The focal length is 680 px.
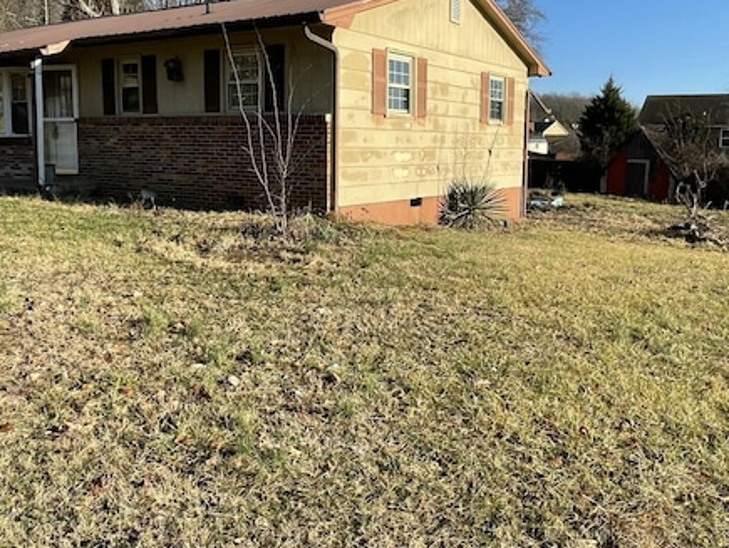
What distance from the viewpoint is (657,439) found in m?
3.88

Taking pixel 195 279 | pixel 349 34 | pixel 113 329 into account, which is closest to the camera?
pixel 113 329

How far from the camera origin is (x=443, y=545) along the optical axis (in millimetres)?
2868

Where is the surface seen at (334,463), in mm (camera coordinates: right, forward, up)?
(-149, 3442, -934)

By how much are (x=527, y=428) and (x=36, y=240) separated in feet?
20.5

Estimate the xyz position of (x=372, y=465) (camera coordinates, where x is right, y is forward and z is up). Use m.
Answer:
(0.04, 3.43, -0.94)

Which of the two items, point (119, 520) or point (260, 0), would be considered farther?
point (260, 0)

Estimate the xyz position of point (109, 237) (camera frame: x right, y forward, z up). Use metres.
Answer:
(-3.12, 8.33, 0.46)

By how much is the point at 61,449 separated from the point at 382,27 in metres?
9.06

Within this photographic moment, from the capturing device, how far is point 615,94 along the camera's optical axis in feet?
118

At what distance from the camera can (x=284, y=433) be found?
3.70 metres

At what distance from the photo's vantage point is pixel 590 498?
10.7ft

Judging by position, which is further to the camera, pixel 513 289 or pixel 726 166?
pixel 726 166

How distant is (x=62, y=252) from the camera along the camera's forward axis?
736cm

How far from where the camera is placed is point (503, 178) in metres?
15.6

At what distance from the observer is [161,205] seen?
11486 mm

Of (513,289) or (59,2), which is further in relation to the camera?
(59,2)

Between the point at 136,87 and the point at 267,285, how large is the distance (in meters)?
7.45

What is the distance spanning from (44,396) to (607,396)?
11.2ft

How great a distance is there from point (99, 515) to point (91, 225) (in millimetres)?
6827

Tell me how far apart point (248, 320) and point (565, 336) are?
2.57 metres

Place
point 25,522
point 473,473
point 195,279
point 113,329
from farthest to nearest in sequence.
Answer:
point 195,279, point 113,329, point 473,473, point 25,522

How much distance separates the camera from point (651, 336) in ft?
18.9
